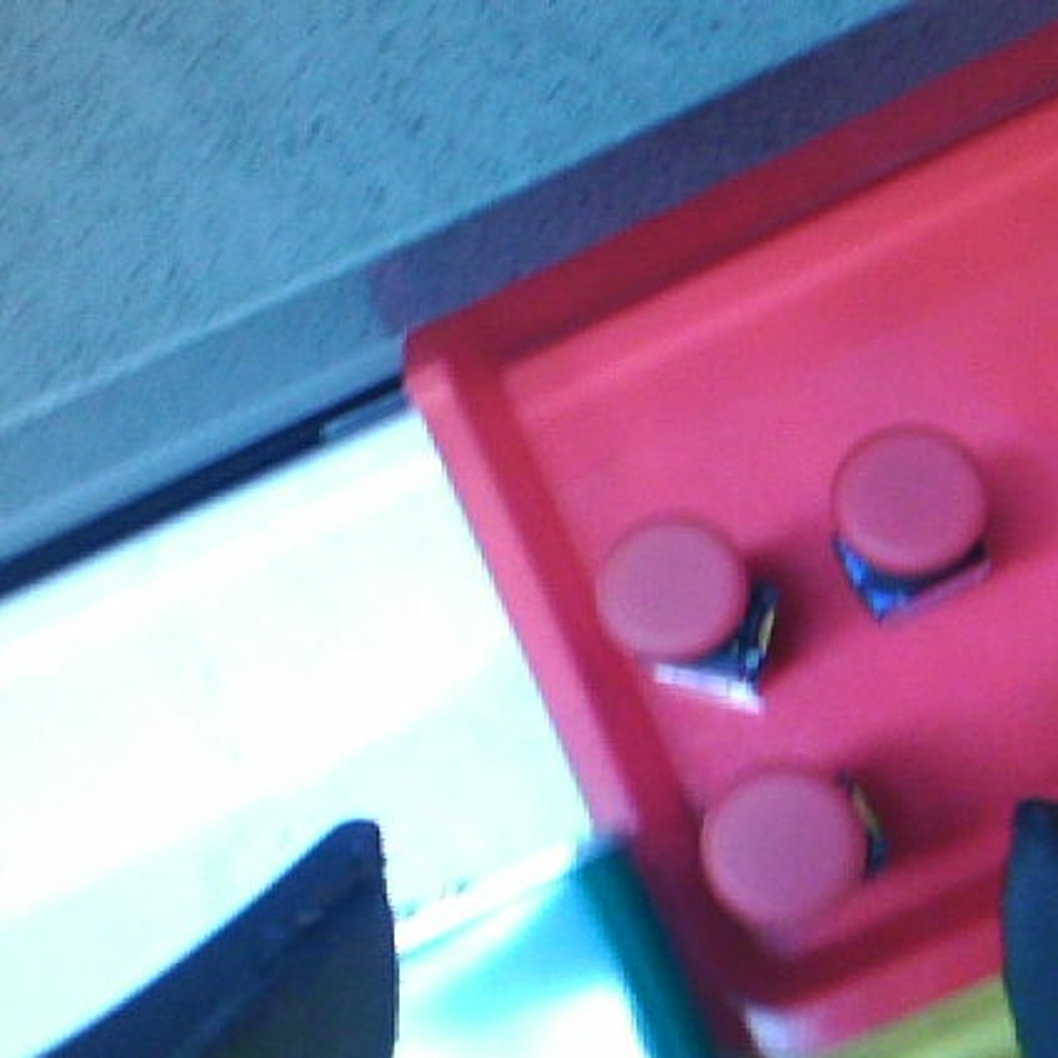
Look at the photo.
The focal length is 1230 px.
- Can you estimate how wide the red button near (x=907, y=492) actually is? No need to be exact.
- 38 mm.
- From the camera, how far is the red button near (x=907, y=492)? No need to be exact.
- 297 mm.
